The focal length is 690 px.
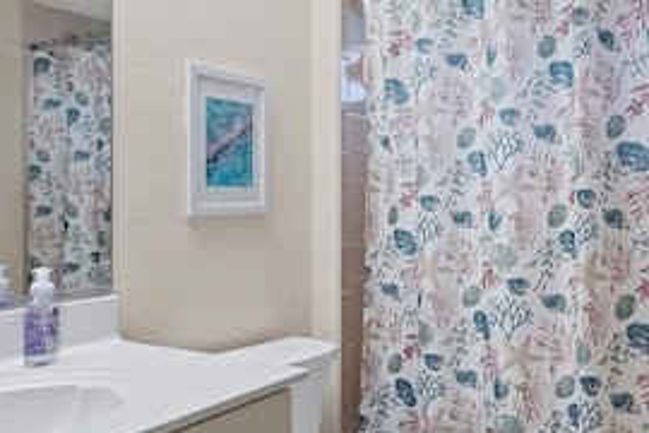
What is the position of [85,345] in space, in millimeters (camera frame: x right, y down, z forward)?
(-509, 275, 1511)

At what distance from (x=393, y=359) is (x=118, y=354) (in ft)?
3.10

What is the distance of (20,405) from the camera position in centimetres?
117

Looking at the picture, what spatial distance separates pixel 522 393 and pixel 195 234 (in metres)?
0.99

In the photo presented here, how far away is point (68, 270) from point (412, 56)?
1.16 meters

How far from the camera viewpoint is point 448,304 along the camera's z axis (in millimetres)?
2034

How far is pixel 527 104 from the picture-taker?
1.87 metres

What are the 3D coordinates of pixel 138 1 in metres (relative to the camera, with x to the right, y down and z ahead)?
(-0.43, -0.51, 1.63)

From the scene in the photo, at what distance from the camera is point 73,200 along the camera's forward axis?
1529 millimetres

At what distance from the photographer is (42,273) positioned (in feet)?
4.71

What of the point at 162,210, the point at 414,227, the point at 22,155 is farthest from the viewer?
the point at 414,227

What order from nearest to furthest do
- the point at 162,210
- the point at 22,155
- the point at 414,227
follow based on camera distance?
the point at 22,155, the point at 162,210, the point at 414,227

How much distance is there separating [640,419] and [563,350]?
0.25m

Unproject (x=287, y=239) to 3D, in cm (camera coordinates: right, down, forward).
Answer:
(-11, 7, 213)

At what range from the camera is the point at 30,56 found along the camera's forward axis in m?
1.45

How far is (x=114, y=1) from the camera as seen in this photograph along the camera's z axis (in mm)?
1583

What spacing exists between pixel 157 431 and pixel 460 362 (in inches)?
48.5

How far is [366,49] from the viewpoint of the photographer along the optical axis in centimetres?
218

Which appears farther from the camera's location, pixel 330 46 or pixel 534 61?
pixel 330 46

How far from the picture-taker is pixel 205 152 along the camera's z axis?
5.91 ft

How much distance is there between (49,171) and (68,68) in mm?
229

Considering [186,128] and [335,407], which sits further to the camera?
[335,407]

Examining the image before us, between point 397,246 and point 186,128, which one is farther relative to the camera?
point 397,246
